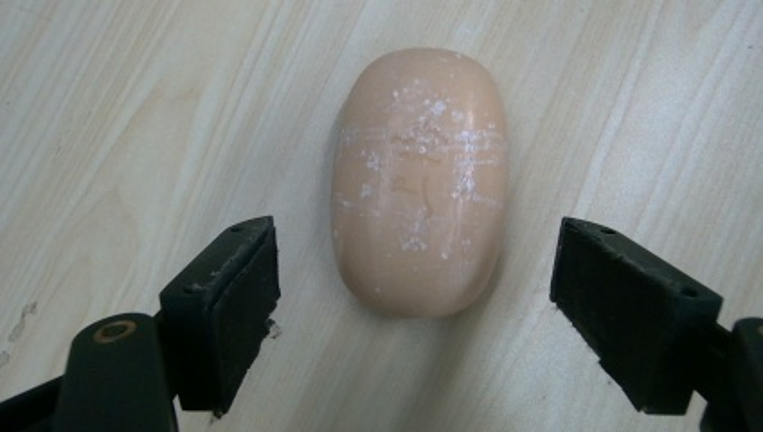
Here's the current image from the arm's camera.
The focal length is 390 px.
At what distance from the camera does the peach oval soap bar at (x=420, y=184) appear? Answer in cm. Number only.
12.1
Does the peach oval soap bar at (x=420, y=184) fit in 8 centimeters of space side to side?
Yes.
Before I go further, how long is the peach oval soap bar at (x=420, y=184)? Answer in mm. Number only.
88
